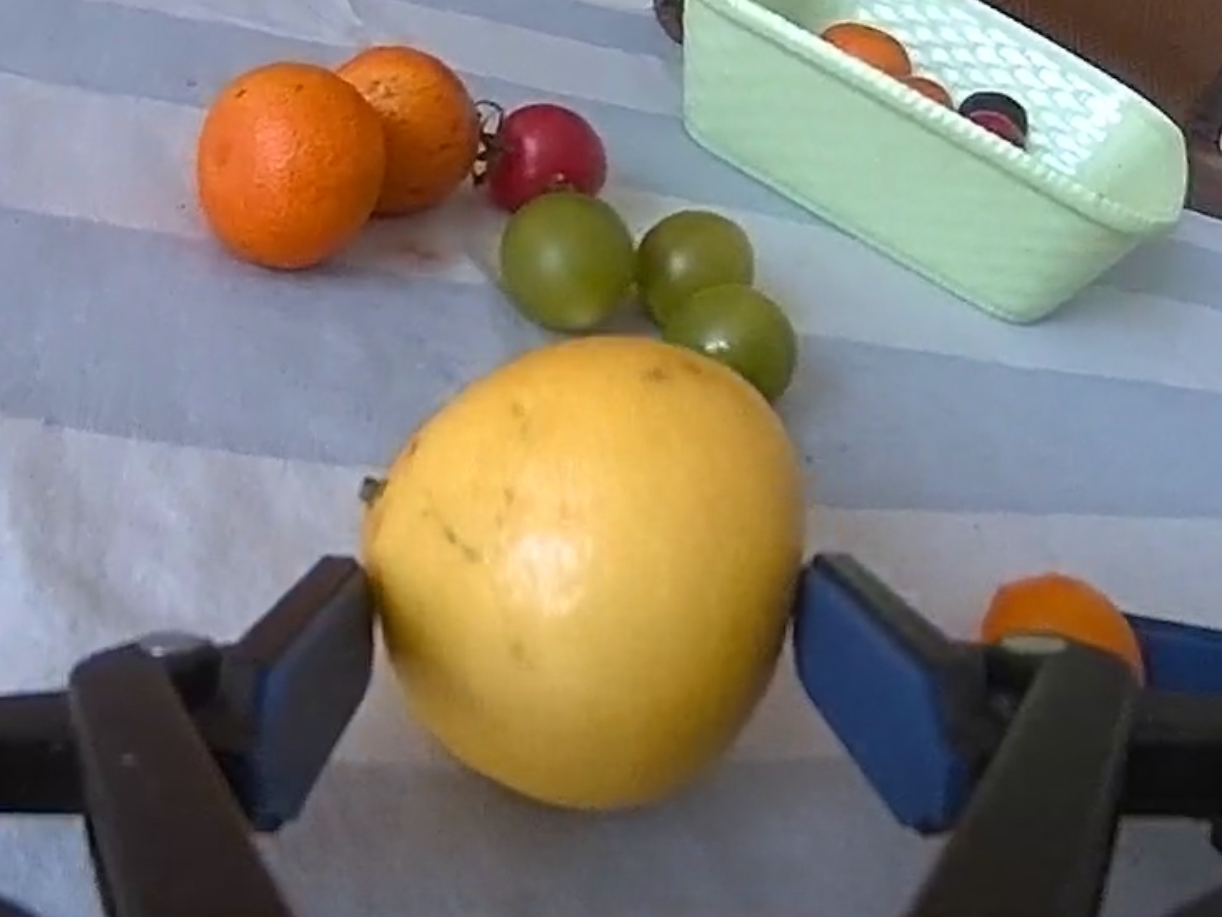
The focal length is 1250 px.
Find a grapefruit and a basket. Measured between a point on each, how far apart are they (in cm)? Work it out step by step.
Grapefruit: at (589, 569), depth ≈ 12.7 cm
Basket: at (922, 185), depth ≈ 34.4 cm
Difference in the image plane ≈ 11.0 cm
Depth difference = 34.4 − 12.7 = 21.7 cm
Straight-line distance = √(difference in the image plane² + depth difference²) = √(11.0² + 21.7²) = 24.3 cm
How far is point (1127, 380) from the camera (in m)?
0.355
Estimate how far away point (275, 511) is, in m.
0.194
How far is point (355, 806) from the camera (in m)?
0.154
